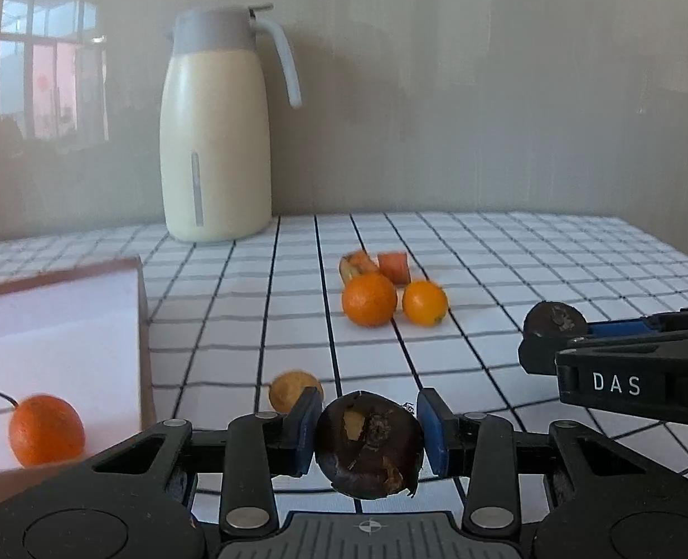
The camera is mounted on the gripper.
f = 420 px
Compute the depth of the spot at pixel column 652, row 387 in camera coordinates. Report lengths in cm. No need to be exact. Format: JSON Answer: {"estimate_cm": 10}
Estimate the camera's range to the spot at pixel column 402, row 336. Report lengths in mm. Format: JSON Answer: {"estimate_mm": 293}
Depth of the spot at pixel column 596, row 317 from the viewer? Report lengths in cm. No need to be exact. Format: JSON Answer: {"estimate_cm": 31}
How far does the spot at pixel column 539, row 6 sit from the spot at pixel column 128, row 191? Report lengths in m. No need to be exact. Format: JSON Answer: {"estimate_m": 0.67}
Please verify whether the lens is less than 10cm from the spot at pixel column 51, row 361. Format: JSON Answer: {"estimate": false}
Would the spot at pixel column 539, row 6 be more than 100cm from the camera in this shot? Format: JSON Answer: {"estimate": false}
